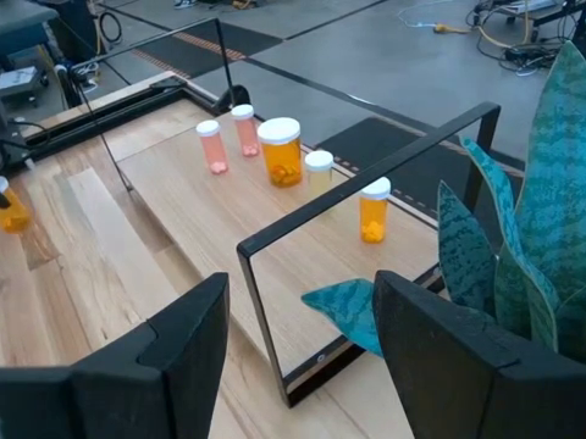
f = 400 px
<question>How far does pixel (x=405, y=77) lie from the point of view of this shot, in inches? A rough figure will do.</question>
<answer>around 108 in</answer>
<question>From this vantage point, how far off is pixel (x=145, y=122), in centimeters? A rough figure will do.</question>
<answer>around 73 cm</answer>
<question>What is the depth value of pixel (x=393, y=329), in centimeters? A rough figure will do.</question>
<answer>around 9 cm</answer>
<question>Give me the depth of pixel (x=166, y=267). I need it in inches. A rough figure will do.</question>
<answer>around 17 in</answer>
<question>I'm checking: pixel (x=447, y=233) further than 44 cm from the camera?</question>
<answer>nope</answer>
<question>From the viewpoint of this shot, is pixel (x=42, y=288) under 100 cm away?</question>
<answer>yep</answer>
